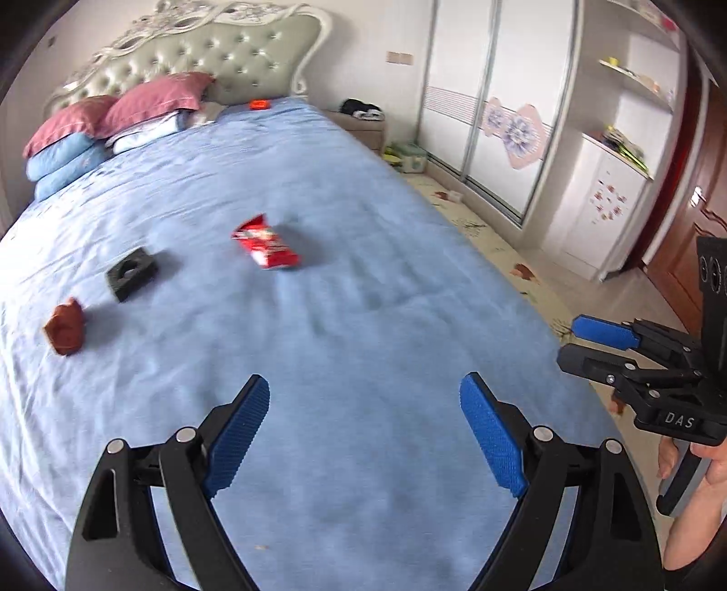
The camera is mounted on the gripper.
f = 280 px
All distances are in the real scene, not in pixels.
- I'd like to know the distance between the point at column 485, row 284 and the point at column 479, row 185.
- A string stretched from the point at column 485, row 284 to the point at column 479, row 185 would measure 149.1 cm.
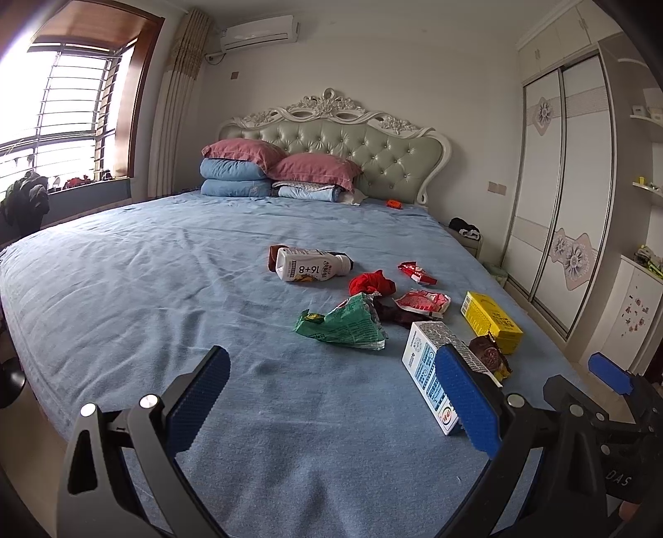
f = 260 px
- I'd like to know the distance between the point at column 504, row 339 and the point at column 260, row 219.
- A string stretched from the point at column 504, row 339 to the point at column 260, row 219 would measure 85.4 cm.
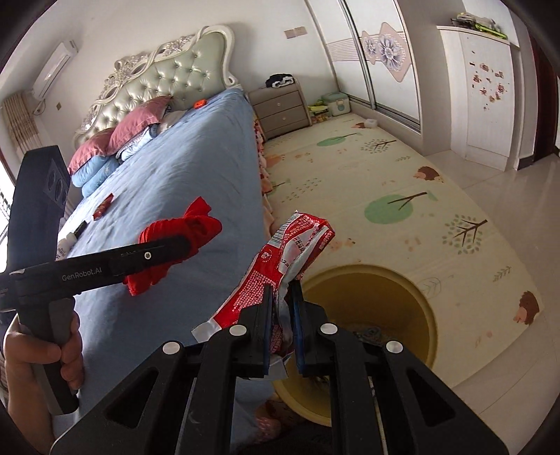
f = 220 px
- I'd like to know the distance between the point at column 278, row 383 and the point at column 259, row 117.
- A string stretched from the point at column 278, row 383 to the point at column 259, row 117 would measure 173.2 cm.
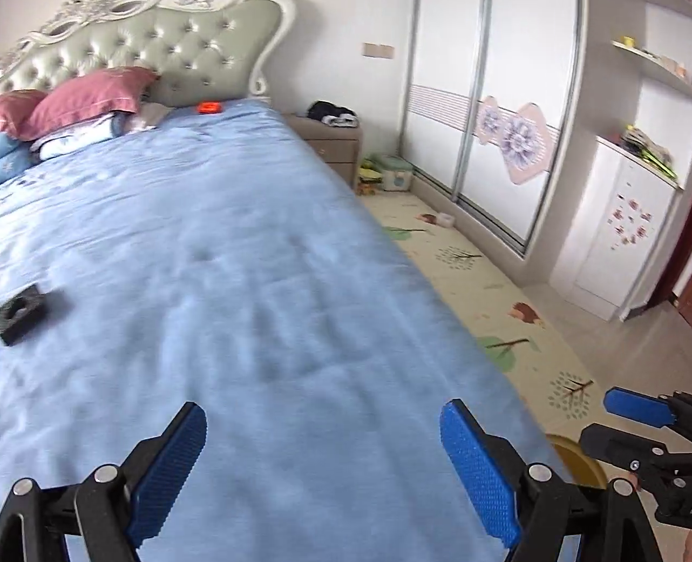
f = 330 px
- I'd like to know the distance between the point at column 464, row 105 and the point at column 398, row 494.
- A string stretched from the point at column 464, row 105 to the point at column 398, row 494 would measure 174.4 cm.
